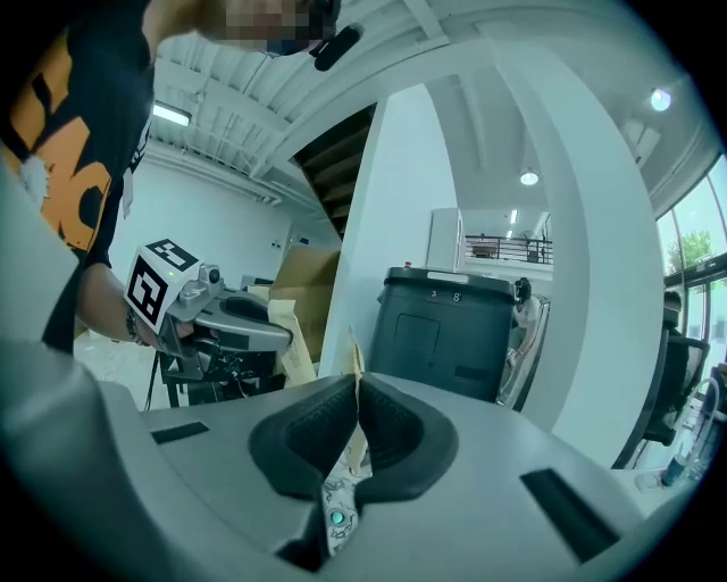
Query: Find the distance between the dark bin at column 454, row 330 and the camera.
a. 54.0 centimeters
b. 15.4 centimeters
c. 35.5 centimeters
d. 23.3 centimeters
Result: a
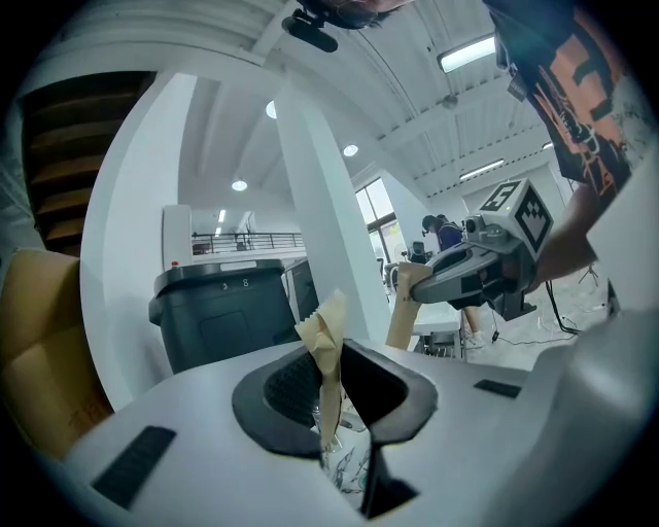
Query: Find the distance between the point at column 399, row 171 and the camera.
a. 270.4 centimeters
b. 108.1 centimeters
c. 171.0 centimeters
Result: a
